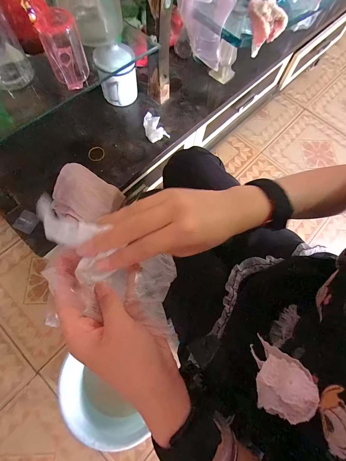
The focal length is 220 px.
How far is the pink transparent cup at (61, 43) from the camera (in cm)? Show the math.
Edges: (48, 6), (79, 88)
True size ~ 16.5 cm
Size in the image = sqrt((79 - 48)**2 + (88 - 6)**2) = 88 px
Depth = focal length * true size / size in the image = 220 * 16.5 / 88 = 41.2 cm
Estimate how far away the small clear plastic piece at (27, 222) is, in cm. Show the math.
Edges: (33, 212), (20, 231)
True size ~ 5.4 cm
Size in the image = sqrt((33 - 20)**2 + (231 - 212)**2) = 23 px
Depth = focal length * true size / size in the image = 220 * 5.4 / 23 = 51.7 cm
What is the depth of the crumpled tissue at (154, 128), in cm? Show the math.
Edges: (146, 113), (160, 140)
True size ~ 8.6 cm
Size in the image = sqrt((160 - 146)**2 + (140 - 113)**2) = 30 px
Depth = focal length * true size / size in the image = 220 * 8.6 / 30 = 63.1 cm
